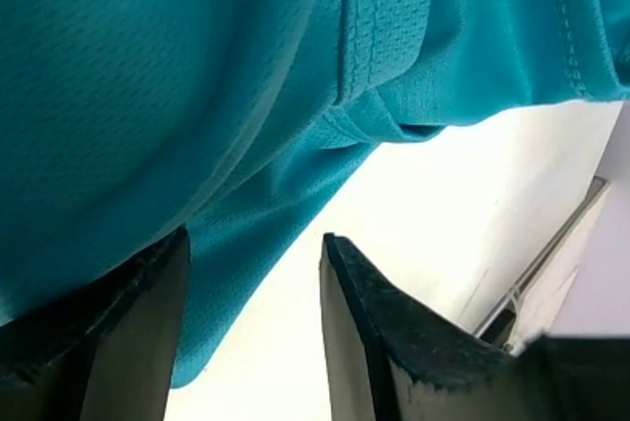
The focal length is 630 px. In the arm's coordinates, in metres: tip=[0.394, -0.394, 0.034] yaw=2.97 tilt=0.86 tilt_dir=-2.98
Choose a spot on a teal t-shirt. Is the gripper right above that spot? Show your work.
Teal t-shirt: pixel (75, 23)
Going straight down, the gripper lands at: (228, 231)
Offset right in the image ≈ -0.036 m
Offset up in the image ≈ 0.068 m
Image right, in the arm's axes = (cos(yaw), sin(yaw)) = (cos(2.97), sin(2.97)) = (-0.985, 0.171)
Image up, in the arm's axes = (-sin(yaw), cos(yaw)) = (-0.171, -0.985)
Move = offset right × image right + offset up × image up = -0.036 × (-0.985, 0.171) + 0.068 × (-0.171, -0.985) = (0.024, -0.073) m
New position = tip + move = (0.394, -0.394) + (0.024, -0.073) = (0.418, -0.467) m
Distance to move = √(0.024² + (-0.073)²) = 0.077 m
Lined up (within 0.02 m)? 0.077 ≥ 0.02, so no
